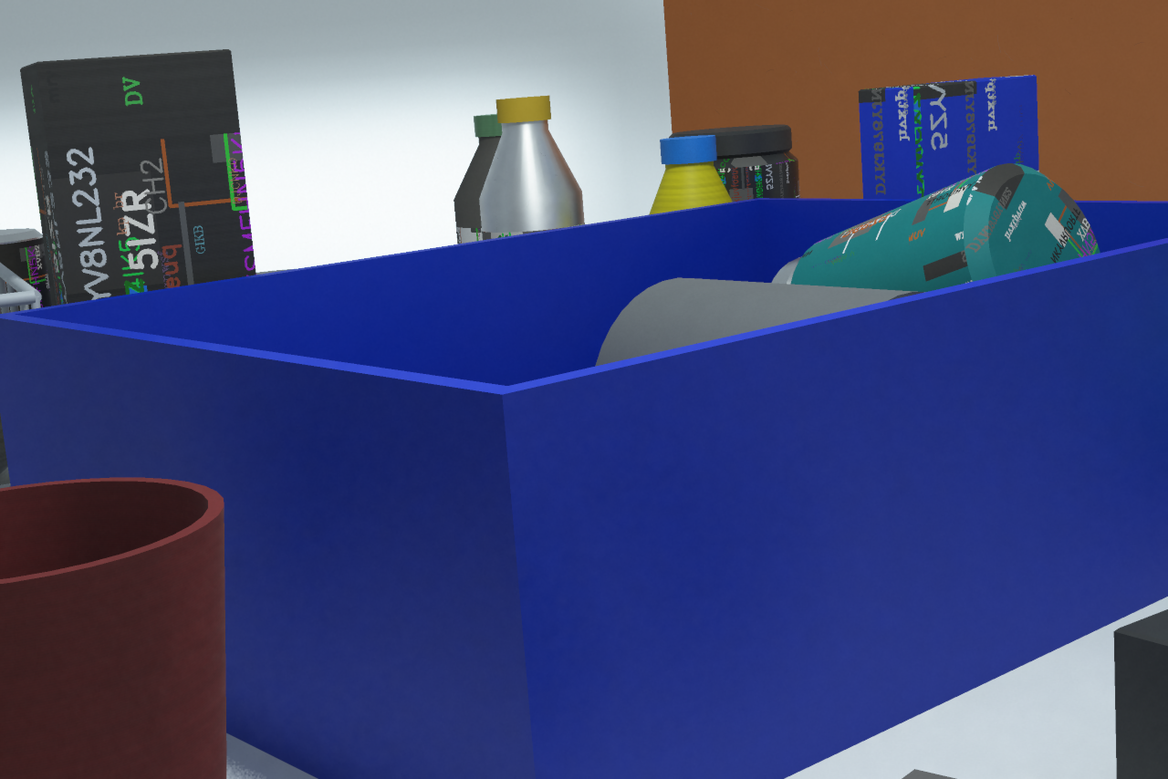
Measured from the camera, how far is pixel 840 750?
464 millimetres

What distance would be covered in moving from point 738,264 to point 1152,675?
18.57 inches

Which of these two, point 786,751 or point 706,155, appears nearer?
point 786,751

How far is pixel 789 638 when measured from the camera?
1.463ft

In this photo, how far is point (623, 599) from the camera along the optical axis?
0.41 metres

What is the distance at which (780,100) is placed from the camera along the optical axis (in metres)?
1.63

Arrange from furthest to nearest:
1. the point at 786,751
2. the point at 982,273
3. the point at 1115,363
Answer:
the point at 982,273, the point at 1115,363, the point at 786,751

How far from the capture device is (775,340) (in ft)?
1.42

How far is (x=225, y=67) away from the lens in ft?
2.17

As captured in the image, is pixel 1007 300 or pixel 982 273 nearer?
pixel 1007 300

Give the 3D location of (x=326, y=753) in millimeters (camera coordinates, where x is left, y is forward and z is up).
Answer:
(72, 467, -101)

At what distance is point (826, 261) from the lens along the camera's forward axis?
65.4 cm

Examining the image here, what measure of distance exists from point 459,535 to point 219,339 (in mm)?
285

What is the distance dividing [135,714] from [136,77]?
1.328 feet

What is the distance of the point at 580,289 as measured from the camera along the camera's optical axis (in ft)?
2.53

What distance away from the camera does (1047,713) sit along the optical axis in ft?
1.57

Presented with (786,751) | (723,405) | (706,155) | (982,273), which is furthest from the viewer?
(706,155)

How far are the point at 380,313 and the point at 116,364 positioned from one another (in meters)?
0.19

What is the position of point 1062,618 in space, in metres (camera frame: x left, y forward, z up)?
(-0.151, 0.530, -0.072)

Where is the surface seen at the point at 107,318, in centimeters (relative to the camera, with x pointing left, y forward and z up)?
(17.7, 62.3, 2.6)

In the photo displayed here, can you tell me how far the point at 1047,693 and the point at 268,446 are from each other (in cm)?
23.6

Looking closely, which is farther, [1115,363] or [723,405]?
[1115,363]

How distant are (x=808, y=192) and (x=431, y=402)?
1275 mm
